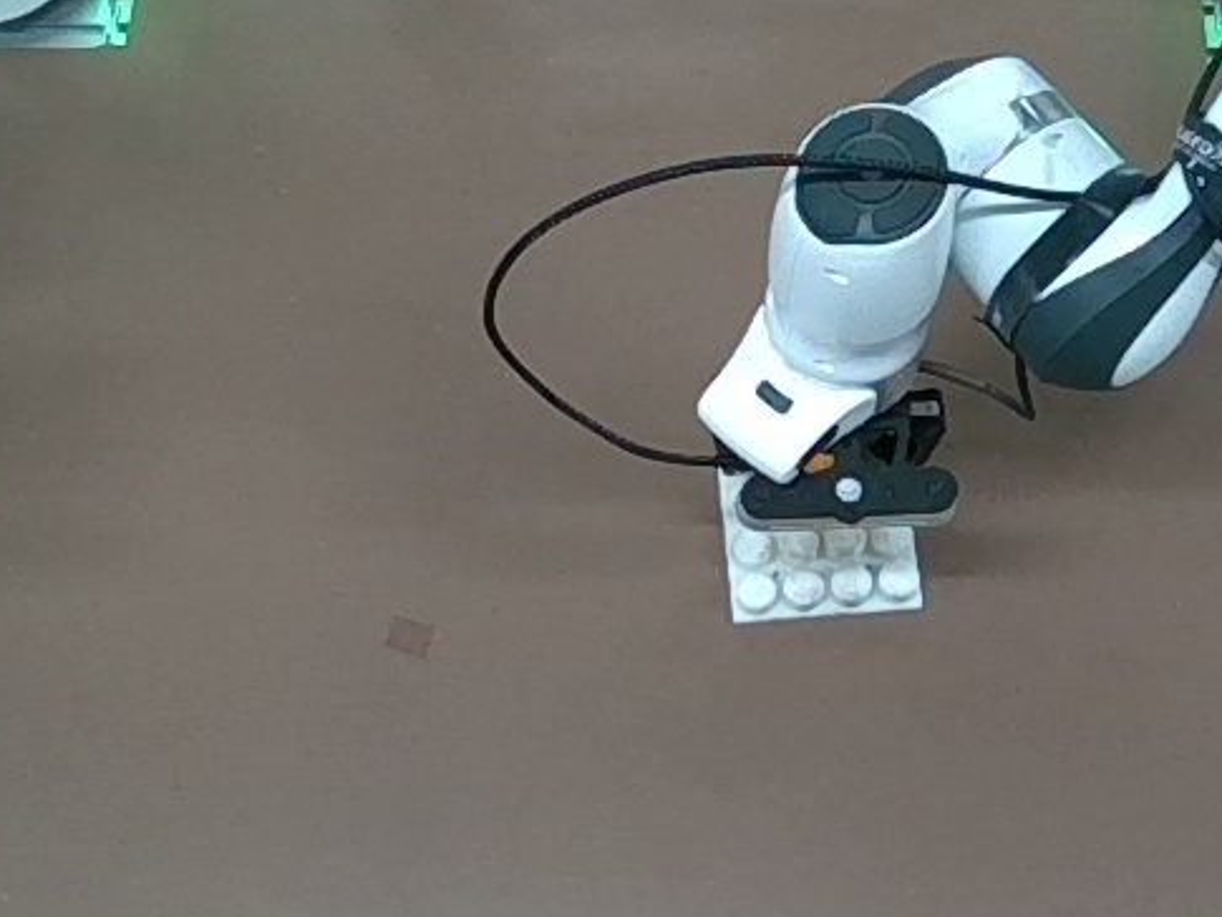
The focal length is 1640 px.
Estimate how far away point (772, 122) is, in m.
1.232
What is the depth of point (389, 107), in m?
1.244
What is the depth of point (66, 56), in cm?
126.0
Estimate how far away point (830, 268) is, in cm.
75.5
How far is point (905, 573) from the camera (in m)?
1.105
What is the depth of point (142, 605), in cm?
111.9
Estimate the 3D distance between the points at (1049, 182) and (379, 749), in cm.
56.4
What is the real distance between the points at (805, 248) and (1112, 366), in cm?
16.0
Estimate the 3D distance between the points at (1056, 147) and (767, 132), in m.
0.481
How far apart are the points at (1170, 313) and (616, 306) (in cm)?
50.5
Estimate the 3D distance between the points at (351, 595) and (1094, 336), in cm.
55.5
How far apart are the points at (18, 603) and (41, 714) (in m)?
0.081
